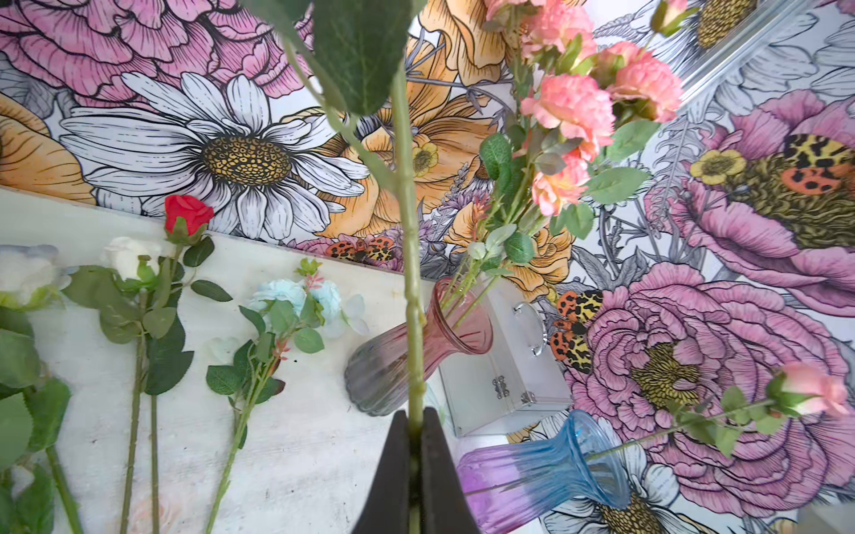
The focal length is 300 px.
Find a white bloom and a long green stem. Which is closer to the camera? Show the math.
White bloom: pixel (123, 252), depth ≈ 32.1 cm
Long green stem: pixel (67, 497), depth ≈ 23.8 cm
Depths: 23.8 < 32.1
Closer: long green stem
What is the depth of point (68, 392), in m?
0.266
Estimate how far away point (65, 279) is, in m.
0.300
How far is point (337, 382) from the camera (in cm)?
45.0
